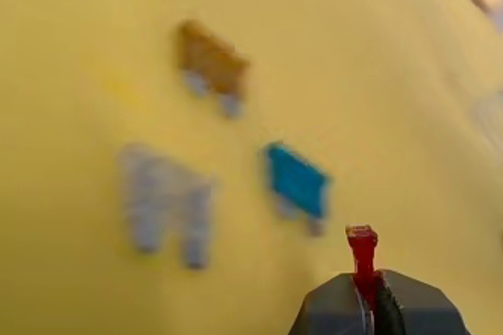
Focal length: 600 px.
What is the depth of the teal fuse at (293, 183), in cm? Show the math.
True size ≈ 2.1 cm
Opposite edges: (268, 163), (326, 210)
Apparent size = √((326 - 268)² + (210 - 163)²) = 75 px
Distance = focal length × true size / apparent size = 600 × 2.1 / 75 = 16.8 cm
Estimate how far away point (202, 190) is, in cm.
12.9
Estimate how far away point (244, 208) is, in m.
0.14
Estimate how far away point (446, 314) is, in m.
0.08
